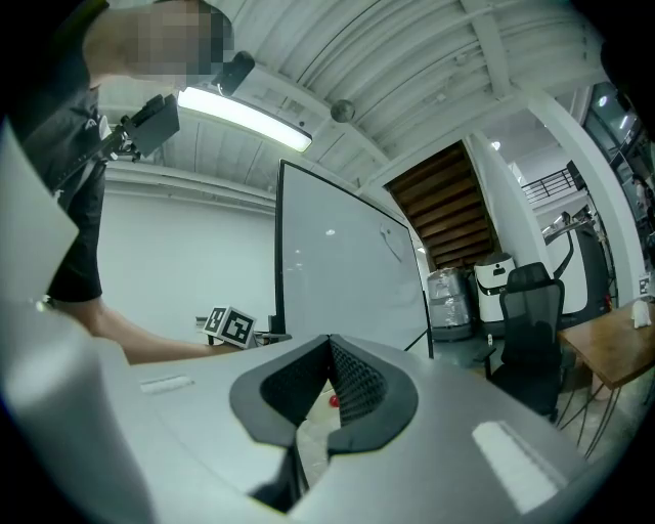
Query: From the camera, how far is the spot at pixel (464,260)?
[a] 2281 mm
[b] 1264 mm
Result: a
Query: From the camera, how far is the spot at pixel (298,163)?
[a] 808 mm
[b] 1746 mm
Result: b
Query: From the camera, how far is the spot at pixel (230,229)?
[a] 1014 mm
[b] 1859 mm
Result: b
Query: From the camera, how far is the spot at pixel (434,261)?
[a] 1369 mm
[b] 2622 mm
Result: b
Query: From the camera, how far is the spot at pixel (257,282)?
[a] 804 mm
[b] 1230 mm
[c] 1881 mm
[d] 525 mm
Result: c
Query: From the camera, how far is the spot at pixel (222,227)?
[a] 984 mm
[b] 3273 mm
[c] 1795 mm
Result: c
